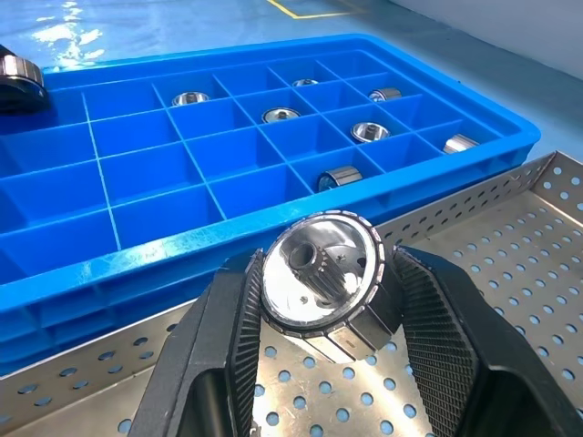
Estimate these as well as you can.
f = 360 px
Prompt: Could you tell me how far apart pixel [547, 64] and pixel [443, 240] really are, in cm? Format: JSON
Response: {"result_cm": 45.6}

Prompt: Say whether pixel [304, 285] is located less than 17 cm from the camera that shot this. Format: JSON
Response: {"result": true}

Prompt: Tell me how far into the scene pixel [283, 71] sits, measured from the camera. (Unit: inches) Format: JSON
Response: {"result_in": 15.3}

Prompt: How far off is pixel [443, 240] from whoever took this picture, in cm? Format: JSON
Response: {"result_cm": 25.9}

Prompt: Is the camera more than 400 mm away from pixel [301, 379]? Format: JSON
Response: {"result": false}

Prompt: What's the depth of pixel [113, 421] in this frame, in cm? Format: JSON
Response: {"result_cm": 16.6}

